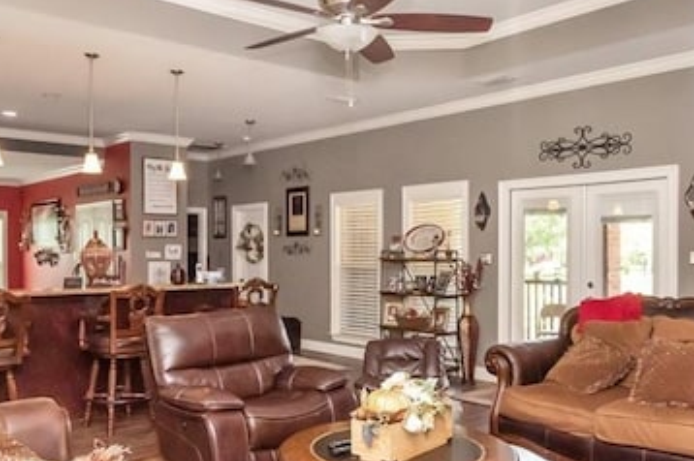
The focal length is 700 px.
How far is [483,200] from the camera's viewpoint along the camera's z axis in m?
7.15

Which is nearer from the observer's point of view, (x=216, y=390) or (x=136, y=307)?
(x=216, y=390)

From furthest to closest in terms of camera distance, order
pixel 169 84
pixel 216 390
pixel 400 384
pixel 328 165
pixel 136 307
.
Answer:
pixel 328 165
pixel 169 84
pixel 136 307
pixel 216 390
pixel 400 384

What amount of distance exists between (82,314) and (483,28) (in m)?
3.85

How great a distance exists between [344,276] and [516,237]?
8.26 feet

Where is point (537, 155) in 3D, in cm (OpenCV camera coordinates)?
(180, -69, 672)

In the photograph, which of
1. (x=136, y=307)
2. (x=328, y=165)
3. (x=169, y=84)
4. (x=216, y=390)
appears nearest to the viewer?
(x=216, y=390)

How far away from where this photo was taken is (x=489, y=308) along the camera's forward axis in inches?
277

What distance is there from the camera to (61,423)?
2.70 m

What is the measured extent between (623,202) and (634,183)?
193 mm

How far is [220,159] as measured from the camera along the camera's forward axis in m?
10.7

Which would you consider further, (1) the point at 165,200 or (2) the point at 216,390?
(1) the point at 165,200

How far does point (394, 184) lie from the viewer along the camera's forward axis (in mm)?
8066

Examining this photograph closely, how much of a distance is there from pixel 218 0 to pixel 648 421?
3969 mm

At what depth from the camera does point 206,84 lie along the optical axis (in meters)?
6.50

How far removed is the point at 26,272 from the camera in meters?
13.3

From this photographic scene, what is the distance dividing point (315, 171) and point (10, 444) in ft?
23.2

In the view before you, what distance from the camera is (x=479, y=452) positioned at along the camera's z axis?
2903 millimetres

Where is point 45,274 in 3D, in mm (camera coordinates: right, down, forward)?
(-5342, 785, 12308)

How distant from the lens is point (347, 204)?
28.3ft

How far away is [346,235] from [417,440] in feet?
19.2

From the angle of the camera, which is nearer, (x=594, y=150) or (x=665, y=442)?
(x=665, y=442)

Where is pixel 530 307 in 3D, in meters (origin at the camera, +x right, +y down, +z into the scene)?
(1.79, 0.76, 6.79)
